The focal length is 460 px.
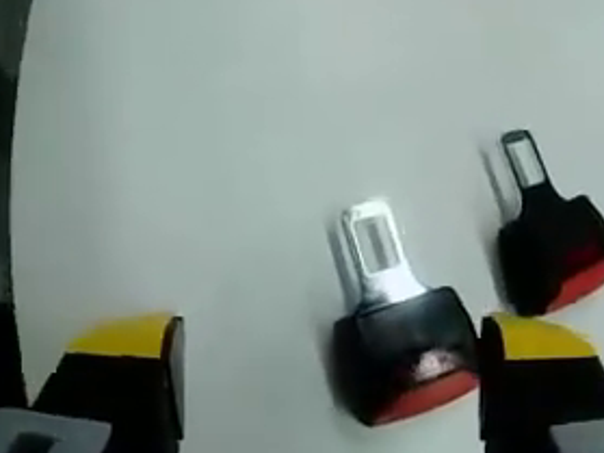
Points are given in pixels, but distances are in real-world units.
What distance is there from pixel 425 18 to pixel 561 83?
0.093 m

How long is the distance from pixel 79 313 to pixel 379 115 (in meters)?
0.160

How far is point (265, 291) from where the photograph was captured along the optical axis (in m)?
0.182

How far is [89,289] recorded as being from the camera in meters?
0.172

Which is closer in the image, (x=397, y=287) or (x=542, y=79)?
(x=397, y=287)

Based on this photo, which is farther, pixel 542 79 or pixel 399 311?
pixel 542 79

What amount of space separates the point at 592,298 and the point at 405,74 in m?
0.151

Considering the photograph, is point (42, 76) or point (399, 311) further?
point (42, 76)

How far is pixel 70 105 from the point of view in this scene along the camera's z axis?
19.1 centimetres

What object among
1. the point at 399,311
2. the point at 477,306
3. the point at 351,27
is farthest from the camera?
the point at 351,27

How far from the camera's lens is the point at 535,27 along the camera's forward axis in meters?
0.243

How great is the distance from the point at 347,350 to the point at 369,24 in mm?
164

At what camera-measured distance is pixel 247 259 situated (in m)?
0.184

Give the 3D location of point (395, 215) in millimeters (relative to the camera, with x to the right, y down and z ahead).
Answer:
(40, -4, 197)

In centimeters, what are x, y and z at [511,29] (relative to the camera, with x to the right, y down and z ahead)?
(12.9, -11.5, 23.9)

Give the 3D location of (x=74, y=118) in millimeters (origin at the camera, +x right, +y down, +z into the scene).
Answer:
(-106, -46, 190)

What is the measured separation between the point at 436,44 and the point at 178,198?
0.516ft

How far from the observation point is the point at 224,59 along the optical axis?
208 millimetres

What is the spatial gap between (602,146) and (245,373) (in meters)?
0.226

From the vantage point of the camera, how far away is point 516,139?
209mm

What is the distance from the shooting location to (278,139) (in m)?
0.200

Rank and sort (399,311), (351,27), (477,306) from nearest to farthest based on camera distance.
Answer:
(399,311), (477,306), (351,27)

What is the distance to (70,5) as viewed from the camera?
206 mm
